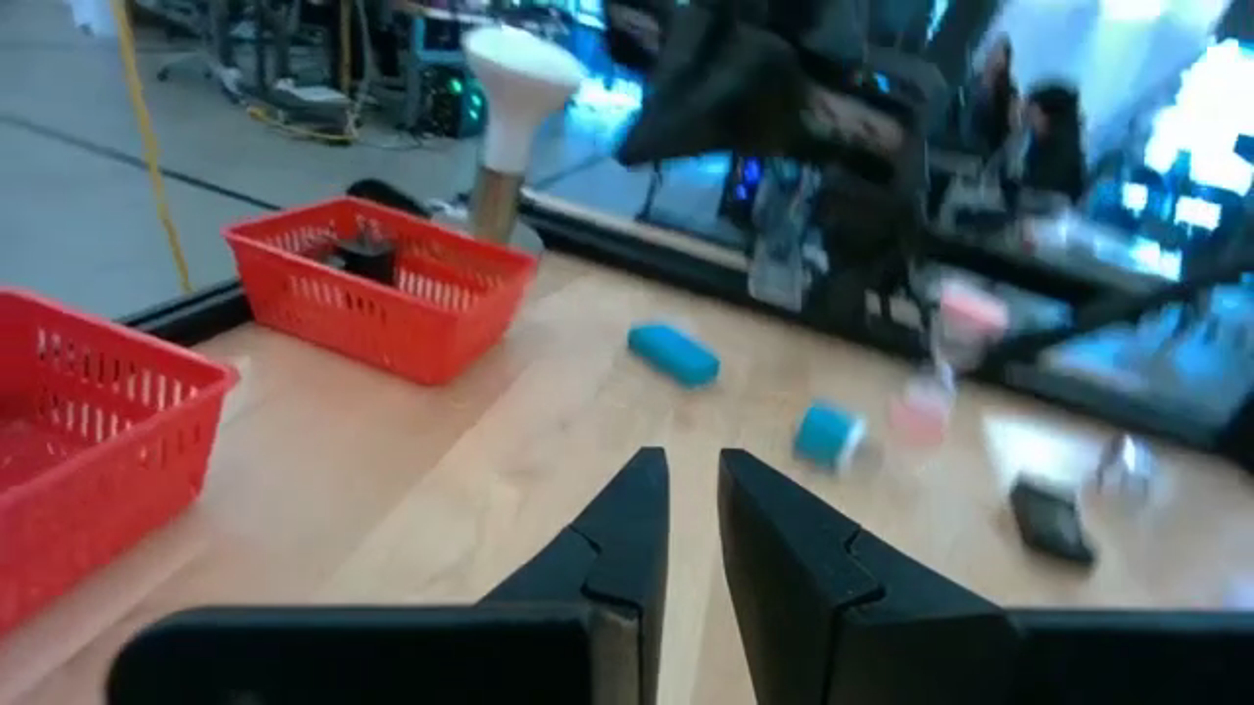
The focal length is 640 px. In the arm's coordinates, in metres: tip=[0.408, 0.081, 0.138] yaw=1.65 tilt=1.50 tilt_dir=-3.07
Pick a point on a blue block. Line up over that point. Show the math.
Blue block: pixel (680, 359)
Where the gripper would land: below the image
Error right in the image ≈ 0.045 m
Error up in the image ≈ 0.304 m
Image right, in the arm's axes = (cos(yaw), sin(yaw)) = (cos(1.65), sin(1.65)) = (-0.079, 0.997)
Image up, in the arm's axes = (-sin(yaw), cos(yaw)) = (-0.997, -0.079)
Move = error right × image right + error up × image up = 0.045 × (-0.079, 0.997) + 0.304 × (-0.997, -0.079) = (-0.307, 0.021) m
New position = tip + move = (0.408, 0.081) + (-0.307, 0.021) = (0.101, 0.102) m
Distance to move = √((-0.307)² + 0.021²) = 0.308 m
Lined up already (within 0.02 m)? 0.308 ≥ 0.02, so no
